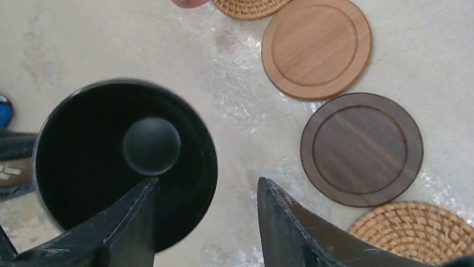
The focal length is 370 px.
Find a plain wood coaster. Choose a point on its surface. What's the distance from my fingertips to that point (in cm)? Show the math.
Where the fingertips would meet: pixel (207, 186), depth ≈ 14.9 cm
Plain wood coaster: pixel (360, 150), depth ≈ 28.6 cm
Forward = object depth − fingertip depth = 28.6 − 14.9 = 13.7 cm
Right of the fingertips ≈ 11.8 cm
Down from the fingertips ≈ -1.1 cm
Straight-line distance = √(forward² + right² + down²) = √(13.7² + 11.8² + (-1.1)²) = 18.1 cm
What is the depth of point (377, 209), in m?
0.28
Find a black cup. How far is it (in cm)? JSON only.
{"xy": [119, 133], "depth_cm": 17.0}
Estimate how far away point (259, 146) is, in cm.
32.4
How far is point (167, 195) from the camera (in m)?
0.17
